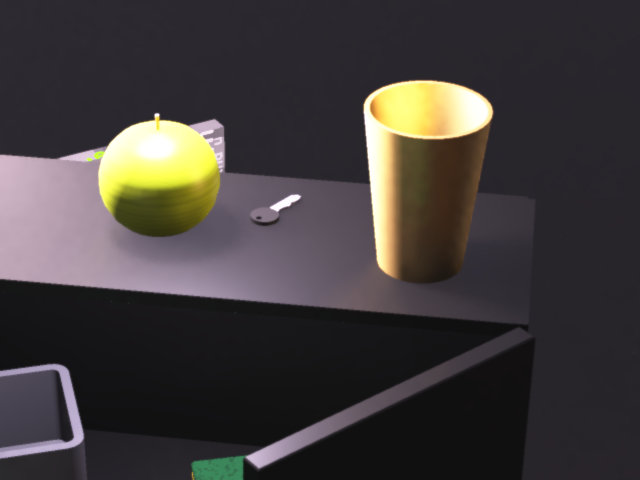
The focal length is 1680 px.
Depth comparison of the cup located at (424, 175) and pixel (7, 329): the farther is pixel (7, 329).
The key located at (272, 212) is at a depth of 1103 mm.
Pixel (326, 219) and pixel (277, 16) differ in depth, and the closer of them is pixel (326, 219).
Depth-wise, of pixel (318, 21) and pixel (230, 219), the nearer is pixel (230, 219).
